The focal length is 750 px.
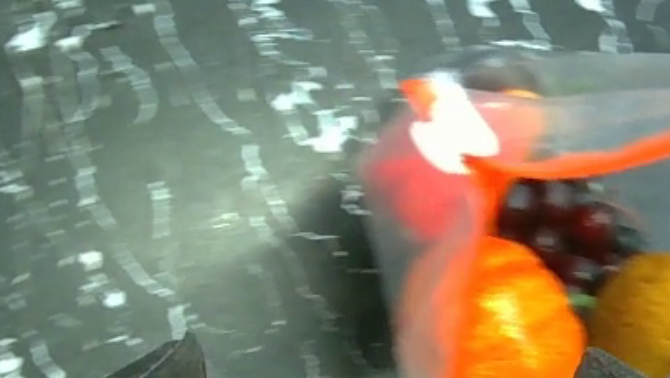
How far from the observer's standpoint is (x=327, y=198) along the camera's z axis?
15.53 inches

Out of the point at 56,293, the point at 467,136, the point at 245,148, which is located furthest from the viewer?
the point at 245,148

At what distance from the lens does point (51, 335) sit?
1.171ft

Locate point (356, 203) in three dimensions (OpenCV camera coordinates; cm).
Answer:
(1.2, 0.8, 39.7)

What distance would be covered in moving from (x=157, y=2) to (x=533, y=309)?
0.817 ft

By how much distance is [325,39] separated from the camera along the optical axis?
408 mm

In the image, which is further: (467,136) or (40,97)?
(40,97)

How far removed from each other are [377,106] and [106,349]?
18.5cm

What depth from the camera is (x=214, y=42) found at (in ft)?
1.298

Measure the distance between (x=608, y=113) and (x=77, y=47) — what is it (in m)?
0.286

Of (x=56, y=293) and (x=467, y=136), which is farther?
(x=56, y=293)

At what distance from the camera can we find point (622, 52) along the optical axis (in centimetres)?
44.5

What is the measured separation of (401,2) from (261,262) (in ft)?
0.531

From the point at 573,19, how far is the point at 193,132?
0.750 feet

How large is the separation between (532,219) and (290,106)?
0.147 meters

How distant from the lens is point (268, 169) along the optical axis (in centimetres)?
39.1

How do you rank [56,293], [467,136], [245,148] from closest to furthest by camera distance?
[467,136], [56,293], [245,148]

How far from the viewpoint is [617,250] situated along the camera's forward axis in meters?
0.318

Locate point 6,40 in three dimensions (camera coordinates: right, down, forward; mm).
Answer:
(-154, -69, 375)

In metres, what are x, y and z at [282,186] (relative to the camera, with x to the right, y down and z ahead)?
(-0.026, -0.001, 0.391)

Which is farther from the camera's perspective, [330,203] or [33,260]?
[330,203]

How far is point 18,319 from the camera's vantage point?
356 mm

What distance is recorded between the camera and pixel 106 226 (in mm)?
370
